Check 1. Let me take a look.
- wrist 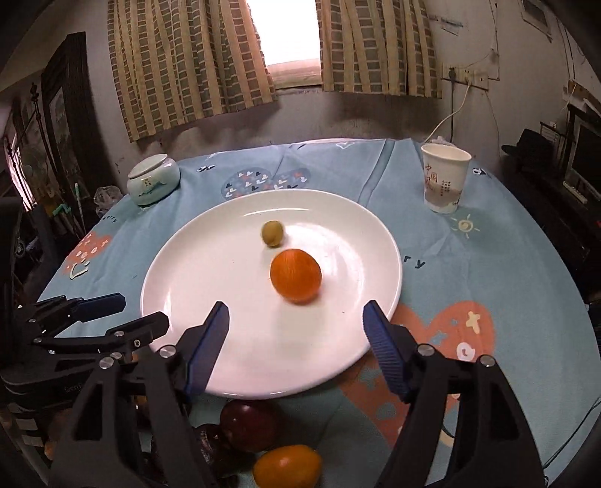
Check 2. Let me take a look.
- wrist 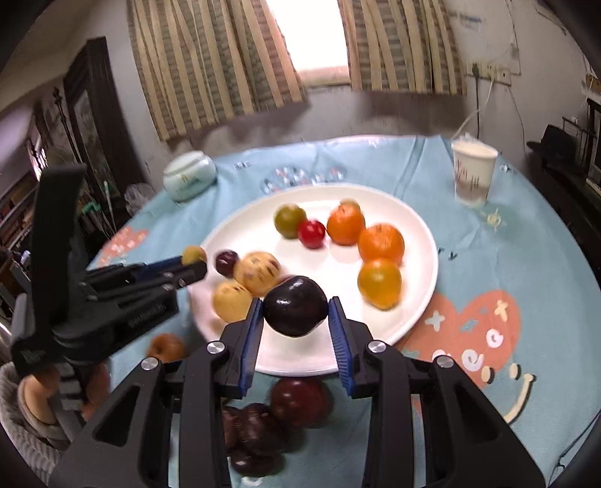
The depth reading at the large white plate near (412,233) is 22.4 centimeters.
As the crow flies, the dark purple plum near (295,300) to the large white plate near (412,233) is 17.0 centimeters.
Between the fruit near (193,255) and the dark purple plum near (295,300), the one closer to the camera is the dark purple plum.
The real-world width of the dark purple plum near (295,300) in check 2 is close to 3.4 centimeters.
